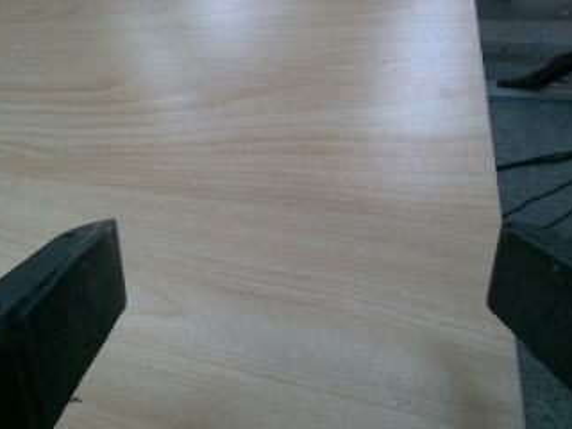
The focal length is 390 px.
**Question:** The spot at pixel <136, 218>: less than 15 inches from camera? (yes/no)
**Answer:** Yes.

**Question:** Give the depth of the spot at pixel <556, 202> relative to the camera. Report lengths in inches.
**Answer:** Roughly 40.6 inches from the viewpoint.

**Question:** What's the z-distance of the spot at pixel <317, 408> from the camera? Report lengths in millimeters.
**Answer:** The depth is 108 millimeters.

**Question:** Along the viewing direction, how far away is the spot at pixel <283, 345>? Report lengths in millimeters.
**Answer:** Somewhere near 120 millimeters.

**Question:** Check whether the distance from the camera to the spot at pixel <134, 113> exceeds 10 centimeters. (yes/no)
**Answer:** Yes.

